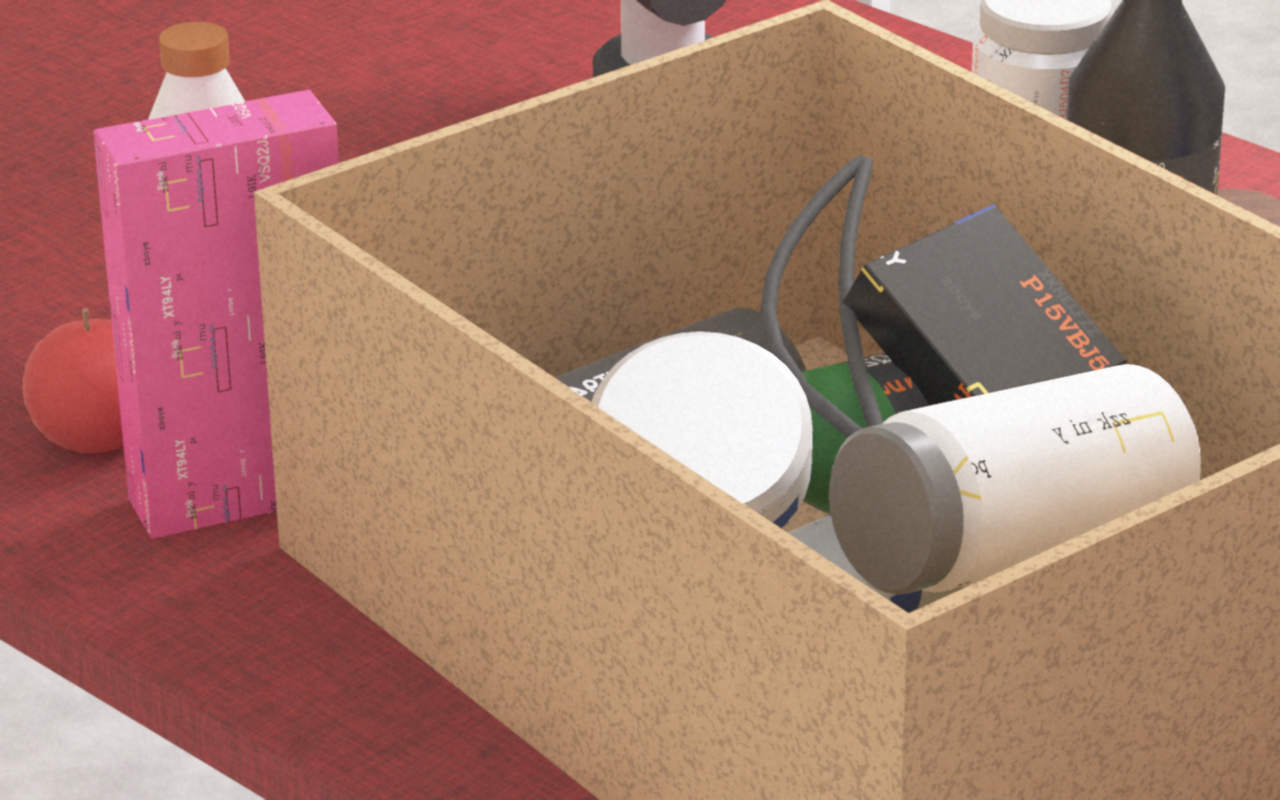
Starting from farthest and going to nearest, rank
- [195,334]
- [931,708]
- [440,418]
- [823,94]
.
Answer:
[823,94]
[195,334]
[440,418]
[931,708]

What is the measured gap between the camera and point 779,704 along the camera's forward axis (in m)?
1.272

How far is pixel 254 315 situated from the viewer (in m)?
1.528

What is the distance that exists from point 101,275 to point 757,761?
591 millimetres

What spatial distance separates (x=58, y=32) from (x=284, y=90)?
0.152 m

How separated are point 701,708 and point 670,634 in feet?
0.095

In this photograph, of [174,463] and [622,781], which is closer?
[622,781]

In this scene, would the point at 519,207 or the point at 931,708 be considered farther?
the point at 519,207

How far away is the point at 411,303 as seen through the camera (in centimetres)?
139.3

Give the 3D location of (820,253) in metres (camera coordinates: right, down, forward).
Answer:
(0.083, -0.067, 1.679)

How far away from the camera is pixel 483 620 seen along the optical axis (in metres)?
1.428

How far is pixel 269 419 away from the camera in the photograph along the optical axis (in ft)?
5.104

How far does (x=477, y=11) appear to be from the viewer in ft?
6.652

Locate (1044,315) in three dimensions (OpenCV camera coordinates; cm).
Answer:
(16.1, -3.4, 144.9)

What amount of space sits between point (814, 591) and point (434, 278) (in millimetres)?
360

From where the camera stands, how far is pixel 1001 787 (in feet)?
4.138

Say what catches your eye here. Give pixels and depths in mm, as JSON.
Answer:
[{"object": "box", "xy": [197, 299], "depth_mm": 1514}]

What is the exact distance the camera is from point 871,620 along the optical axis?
1209mm
